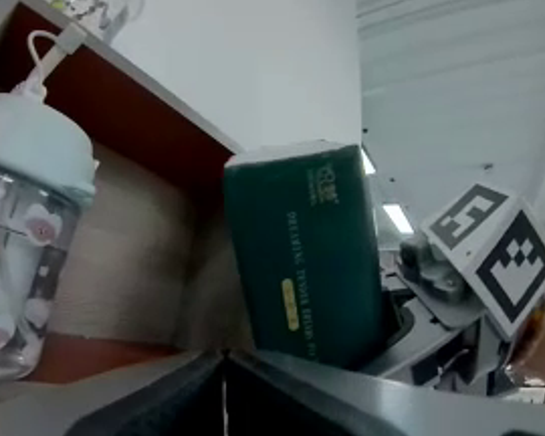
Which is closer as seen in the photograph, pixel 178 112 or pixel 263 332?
pixel 263 332

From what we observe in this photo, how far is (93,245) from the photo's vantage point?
0.28 metres

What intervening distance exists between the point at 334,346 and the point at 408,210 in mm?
5174

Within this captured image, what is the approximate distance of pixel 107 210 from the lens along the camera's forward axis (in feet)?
0.97

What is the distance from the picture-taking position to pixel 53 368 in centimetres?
15.5

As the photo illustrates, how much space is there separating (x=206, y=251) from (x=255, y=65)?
38.5cm

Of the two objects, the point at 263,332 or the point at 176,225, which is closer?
the point at 263,332

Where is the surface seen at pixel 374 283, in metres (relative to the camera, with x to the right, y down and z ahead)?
(0.056, 0.036, 0.165)

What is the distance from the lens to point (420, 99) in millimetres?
2433

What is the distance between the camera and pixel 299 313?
0.16m

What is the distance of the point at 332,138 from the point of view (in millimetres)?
847

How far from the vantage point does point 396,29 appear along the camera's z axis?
1815 millimetres

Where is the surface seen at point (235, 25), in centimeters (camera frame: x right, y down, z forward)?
(-6.1, -36.1, 50.8)

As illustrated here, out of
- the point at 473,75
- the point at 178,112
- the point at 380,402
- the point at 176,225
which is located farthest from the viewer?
the point at 473,75

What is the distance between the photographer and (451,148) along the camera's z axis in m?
3.03

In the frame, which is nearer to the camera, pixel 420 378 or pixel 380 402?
pixel 380 402

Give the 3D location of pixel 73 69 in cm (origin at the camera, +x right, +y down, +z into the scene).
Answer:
(-13.7, -10.5, 17.2)

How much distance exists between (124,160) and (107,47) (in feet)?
0.54

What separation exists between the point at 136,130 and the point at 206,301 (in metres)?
0.21

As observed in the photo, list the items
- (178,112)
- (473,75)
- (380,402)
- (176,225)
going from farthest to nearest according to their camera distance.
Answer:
1. (473,75)
2. (176,225)
3. (178,112)
4. (380,402)

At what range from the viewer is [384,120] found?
9.125 ft

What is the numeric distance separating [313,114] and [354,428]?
0.77 m

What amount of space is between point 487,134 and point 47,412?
3.53 m
